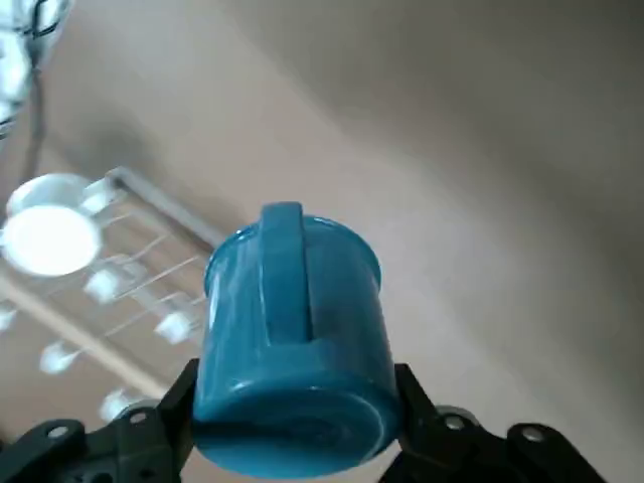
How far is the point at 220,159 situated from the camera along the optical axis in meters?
0.444

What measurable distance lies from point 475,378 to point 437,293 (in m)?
0.121

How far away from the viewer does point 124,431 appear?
3.80 inches

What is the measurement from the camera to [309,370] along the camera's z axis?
0.343 ft

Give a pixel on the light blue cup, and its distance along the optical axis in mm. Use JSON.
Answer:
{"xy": [292, 342], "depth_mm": 109}

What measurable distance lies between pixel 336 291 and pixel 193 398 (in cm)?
5.6

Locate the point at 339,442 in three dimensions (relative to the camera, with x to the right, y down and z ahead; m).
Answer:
(0.005, 0.061, 0.121)

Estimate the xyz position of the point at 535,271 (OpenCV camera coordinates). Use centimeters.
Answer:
(23.0, 2.6, 42.0)

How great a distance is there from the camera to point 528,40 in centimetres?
36.2

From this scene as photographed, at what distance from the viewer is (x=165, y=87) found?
43.1 cm

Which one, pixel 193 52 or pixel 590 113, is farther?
pixel 193 52

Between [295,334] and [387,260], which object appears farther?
[387,260]

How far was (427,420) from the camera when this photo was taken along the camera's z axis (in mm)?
103

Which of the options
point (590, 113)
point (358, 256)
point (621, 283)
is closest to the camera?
point (358, 256)

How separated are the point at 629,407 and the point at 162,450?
1.799 ft

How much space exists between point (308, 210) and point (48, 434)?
364mm

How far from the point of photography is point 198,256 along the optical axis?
48.3 centimetres

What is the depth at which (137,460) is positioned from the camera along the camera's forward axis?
0.079 m
